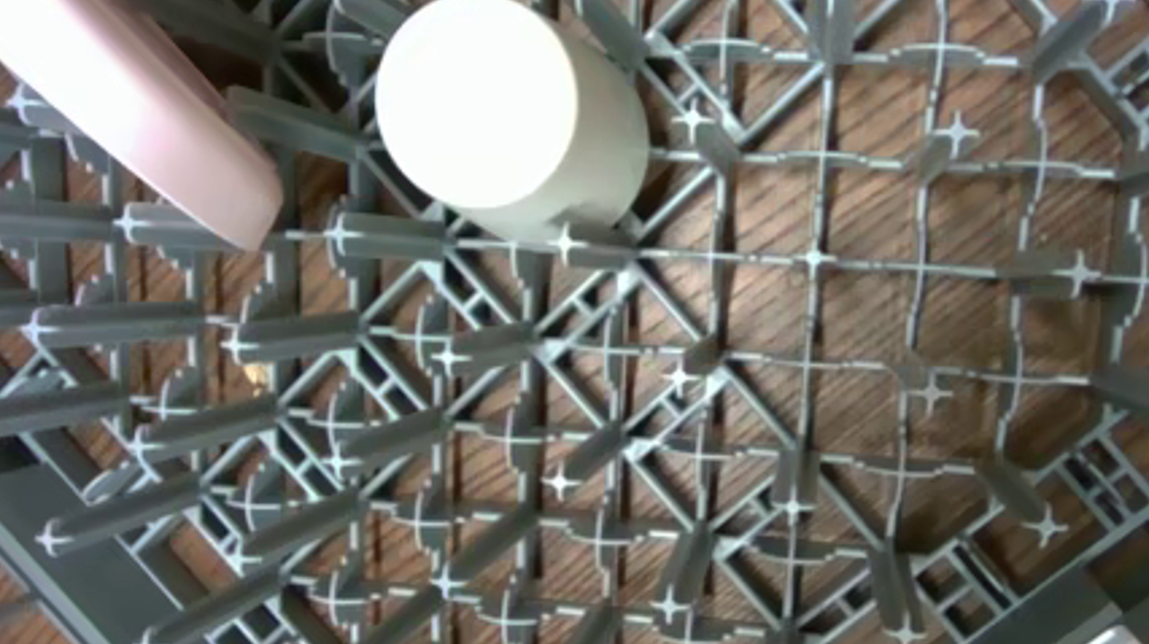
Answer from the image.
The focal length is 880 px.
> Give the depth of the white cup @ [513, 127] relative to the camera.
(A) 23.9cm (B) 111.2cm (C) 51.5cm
(A) 23.9cm
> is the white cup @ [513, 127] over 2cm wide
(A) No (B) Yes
(B) Yes
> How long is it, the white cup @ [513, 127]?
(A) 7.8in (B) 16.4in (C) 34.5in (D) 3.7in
(D) 3.7in
